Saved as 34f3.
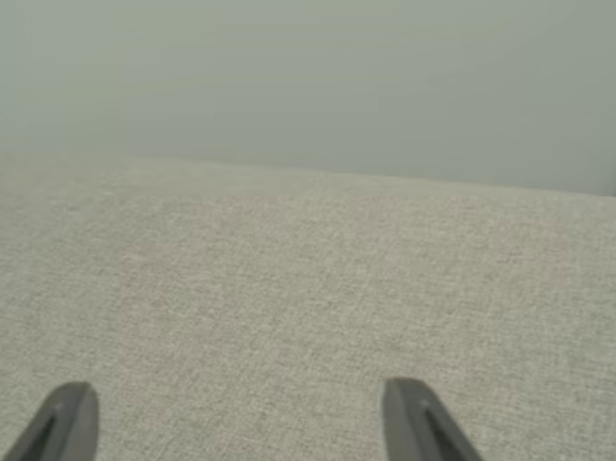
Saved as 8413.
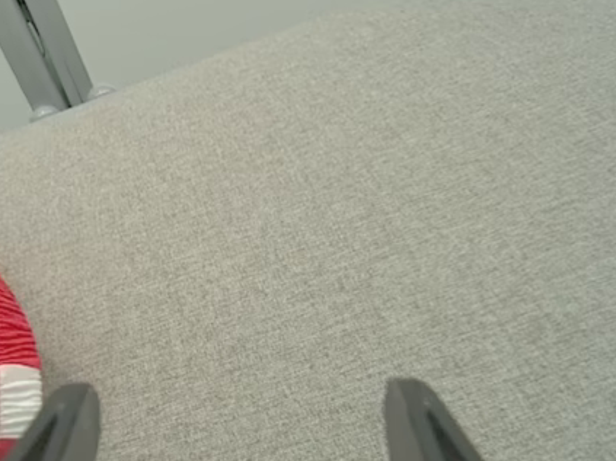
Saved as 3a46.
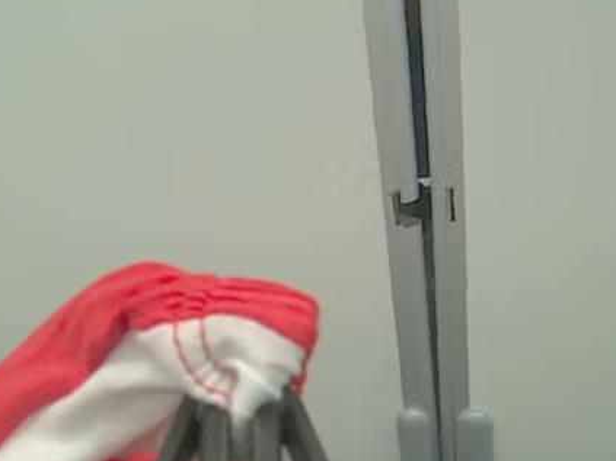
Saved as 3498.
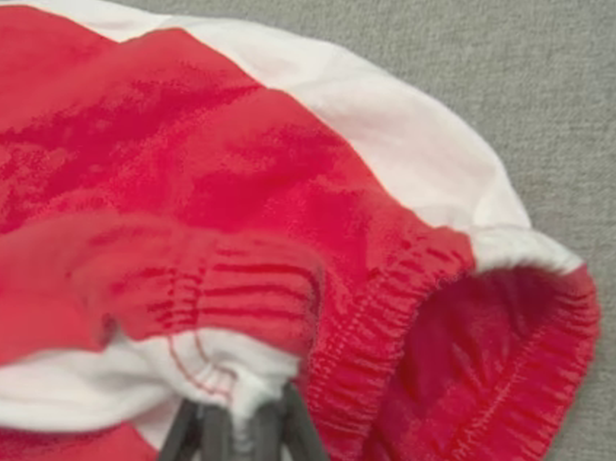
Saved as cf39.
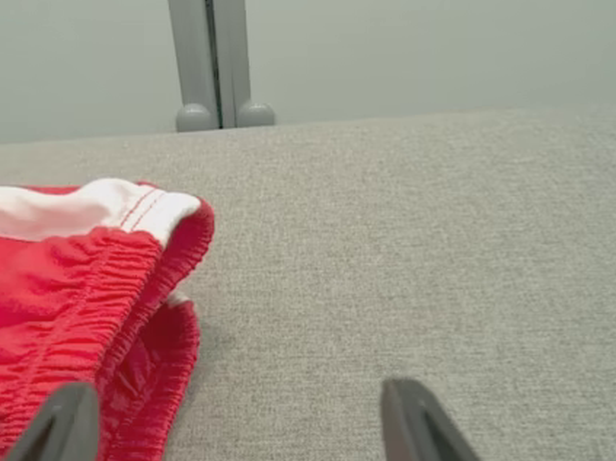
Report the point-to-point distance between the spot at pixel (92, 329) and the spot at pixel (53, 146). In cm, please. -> 27.6cm
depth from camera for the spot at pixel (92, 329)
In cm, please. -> 18.4cm
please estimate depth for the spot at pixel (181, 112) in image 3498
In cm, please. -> 22.9cm
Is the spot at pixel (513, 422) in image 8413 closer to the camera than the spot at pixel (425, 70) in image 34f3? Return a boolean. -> true
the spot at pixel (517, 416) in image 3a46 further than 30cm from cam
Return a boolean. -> true
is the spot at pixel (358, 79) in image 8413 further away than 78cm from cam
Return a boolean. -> false
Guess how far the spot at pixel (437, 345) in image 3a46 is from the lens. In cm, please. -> 82.0cm
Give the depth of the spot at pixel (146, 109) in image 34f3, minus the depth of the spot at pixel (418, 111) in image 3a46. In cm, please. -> 14.9cm
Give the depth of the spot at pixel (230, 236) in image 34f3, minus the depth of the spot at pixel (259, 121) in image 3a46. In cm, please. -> -40.0cm
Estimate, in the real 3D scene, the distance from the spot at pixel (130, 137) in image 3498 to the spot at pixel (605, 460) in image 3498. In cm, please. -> 16.3cm
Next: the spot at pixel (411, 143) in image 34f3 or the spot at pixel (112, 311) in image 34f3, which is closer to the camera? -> the spot at pixel (112, 311) in image 34f3
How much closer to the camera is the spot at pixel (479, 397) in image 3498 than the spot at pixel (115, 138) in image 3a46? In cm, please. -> 64.3cm
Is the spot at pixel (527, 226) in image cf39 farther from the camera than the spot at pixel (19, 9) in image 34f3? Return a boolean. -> false
